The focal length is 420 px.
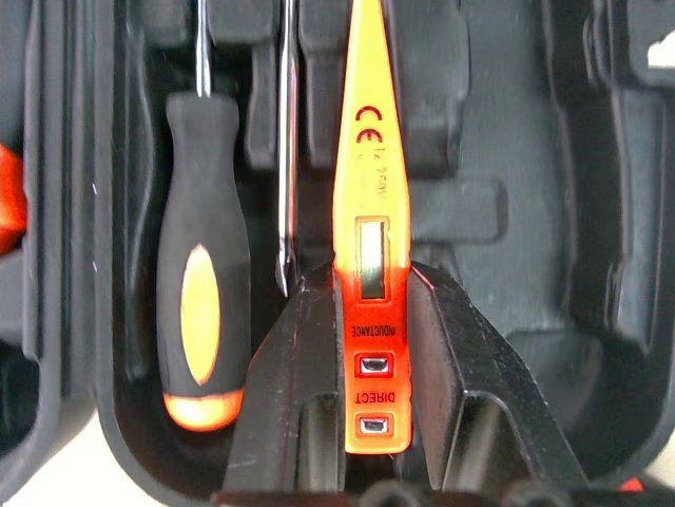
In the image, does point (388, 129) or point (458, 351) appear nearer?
point (458, 351)

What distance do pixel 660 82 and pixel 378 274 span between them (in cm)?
7.9

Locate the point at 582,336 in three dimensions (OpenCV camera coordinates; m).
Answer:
(0.066, 0.022, 0.110)

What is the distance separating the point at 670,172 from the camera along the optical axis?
0.312 ft

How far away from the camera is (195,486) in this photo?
0.307 ft

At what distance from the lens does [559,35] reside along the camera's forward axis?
0.11 metres

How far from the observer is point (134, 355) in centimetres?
9.6

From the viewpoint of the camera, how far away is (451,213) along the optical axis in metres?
0.11

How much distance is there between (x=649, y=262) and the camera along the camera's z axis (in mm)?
98

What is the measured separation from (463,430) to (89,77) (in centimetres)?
10.5

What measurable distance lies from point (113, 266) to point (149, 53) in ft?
0.17

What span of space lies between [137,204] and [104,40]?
38 millimetres

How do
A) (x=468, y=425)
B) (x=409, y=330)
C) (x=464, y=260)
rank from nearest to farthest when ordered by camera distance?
(x=468, y=425) → (x=409, y=330) → (x=464, y=260)

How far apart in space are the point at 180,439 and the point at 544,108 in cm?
12.6

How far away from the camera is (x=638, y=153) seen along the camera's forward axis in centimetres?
10.0

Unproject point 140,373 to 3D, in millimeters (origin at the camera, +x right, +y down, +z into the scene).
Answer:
(-45, 28, 97)

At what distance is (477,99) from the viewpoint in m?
0.11

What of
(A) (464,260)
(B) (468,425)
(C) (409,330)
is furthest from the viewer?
(A) (464,260)

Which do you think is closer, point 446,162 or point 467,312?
point 467,312

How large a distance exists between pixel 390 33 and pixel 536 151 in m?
0.05

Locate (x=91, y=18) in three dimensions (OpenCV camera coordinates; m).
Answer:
(-0.056, -0.054, 0.095)

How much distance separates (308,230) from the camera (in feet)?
0.34

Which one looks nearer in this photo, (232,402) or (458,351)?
(458,351)
